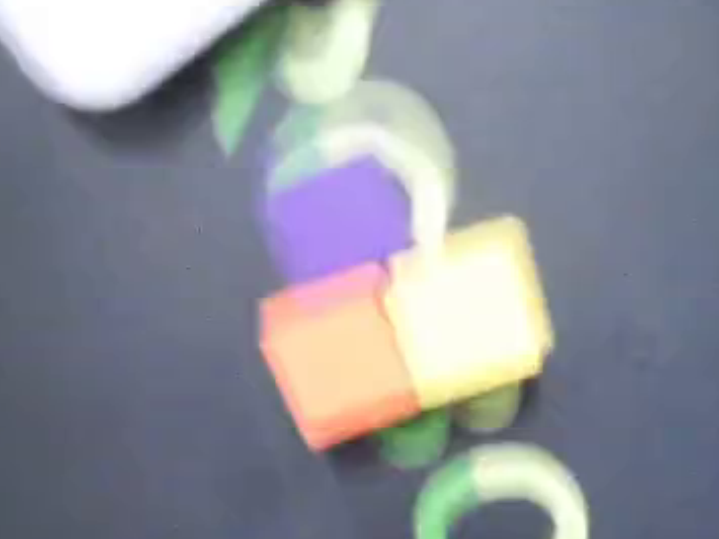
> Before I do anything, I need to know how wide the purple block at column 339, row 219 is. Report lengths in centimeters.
1.9 centimetres.
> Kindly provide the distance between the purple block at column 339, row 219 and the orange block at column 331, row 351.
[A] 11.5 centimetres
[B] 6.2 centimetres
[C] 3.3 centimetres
[C] 3.3 centimetres
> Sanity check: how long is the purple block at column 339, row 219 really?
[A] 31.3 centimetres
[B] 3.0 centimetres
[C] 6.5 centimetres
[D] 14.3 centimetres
[B] 3.0 centimetres
